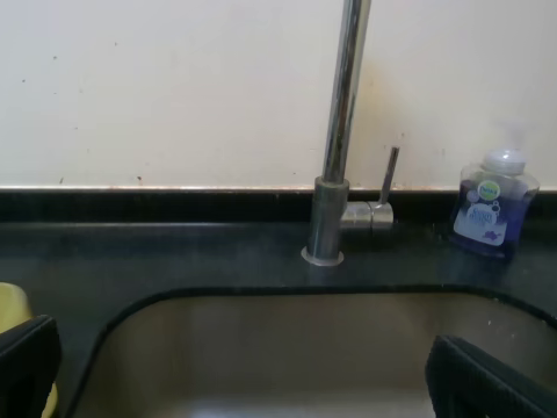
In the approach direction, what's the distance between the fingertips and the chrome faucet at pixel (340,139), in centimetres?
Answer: 29.5 centimetres.
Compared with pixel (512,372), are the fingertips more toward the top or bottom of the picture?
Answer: The fingertips are closer to the top edge than pixel (512,372).
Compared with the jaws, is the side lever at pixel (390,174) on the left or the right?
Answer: Right!
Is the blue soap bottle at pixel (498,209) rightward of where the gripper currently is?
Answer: yes
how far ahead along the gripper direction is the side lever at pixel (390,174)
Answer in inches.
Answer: The side lever at pixel (390,174): 12.8 inches.
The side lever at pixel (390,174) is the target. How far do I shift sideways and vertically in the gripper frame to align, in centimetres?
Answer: You'd move 15.9 centimetres right and 9.0 centimetres down.
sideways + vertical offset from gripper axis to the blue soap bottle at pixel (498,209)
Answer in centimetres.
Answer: It's 28.7 centimetres right and 12.9 centimetres down.
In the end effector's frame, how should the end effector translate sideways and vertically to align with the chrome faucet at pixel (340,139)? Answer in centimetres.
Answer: Go 9.1 centimetres right and 4.1 centimetres down.
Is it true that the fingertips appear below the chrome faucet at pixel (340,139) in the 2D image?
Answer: Yes.
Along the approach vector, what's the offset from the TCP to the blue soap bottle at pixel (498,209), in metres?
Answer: 0.316 metres ahead.
